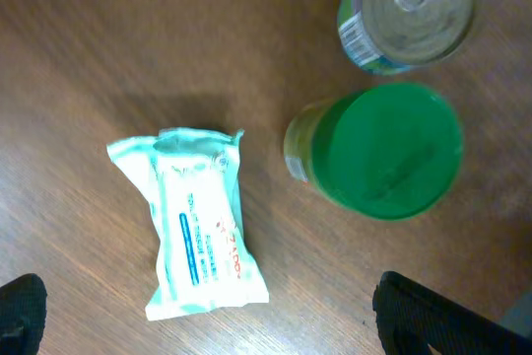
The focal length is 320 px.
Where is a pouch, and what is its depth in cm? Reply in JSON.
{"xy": [198, 222], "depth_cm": 20.2}
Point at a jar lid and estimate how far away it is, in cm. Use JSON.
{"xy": [388, 148], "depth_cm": 15.2}
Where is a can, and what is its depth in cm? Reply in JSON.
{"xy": [403, 30], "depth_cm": 19.5}
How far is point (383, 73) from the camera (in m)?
0.223
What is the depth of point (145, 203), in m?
0.230
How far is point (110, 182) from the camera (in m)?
0.227
